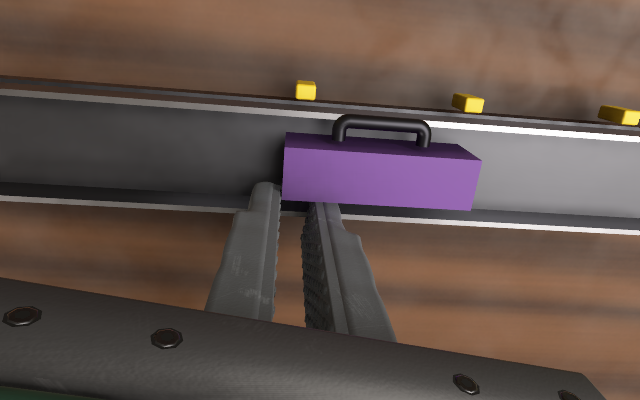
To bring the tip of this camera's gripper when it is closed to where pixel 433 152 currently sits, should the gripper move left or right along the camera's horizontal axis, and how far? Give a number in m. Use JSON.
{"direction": "right", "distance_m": 0.060}

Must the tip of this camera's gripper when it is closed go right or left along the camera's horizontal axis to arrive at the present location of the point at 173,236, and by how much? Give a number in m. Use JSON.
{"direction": "left", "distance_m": 0.063}

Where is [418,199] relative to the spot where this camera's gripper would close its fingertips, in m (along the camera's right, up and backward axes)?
(0.054, 0.006, 0.012)

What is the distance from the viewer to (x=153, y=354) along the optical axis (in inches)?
2.39

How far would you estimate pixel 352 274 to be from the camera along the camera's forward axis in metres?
0.120

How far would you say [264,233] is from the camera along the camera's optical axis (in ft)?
0.428

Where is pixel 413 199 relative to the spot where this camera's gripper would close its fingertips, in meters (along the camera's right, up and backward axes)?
(0.052, 0.006, 0.012)

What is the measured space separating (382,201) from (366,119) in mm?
34

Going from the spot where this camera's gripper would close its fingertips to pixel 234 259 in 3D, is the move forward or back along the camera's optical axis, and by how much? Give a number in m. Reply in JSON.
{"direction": "back", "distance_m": 0.073}

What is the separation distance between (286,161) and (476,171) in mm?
78

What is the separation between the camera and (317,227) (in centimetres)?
15.0

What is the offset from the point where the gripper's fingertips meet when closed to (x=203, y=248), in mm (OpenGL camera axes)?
(-48, -20, -33)

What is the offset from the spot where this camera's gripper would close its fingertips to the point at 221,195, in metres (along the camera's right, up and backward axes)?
(-0.034, 0.008, -0.011)

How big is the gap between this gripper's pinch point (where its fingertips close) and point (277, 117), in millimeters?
43

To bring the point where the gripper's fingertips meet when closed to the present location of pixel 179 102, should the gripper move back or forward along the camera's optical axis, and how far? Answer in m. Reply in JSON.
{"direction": "back", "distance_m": 0.020}

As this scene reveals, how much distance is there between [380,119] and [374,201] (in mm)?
34

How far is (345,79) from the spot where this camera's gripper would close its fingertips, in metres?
0.066

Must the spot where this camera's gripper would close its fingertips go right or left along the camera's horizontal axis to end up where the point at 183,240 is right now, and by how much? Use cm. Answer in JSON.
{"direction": "left", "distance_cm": 5.8}

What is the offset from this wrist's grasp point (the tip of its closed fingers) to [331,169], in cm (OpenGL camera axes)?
(1.7, 1.8, 1.9)

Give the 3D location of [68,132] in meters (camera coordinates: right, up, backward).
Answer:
(-0.110, 0.030, -0.183)
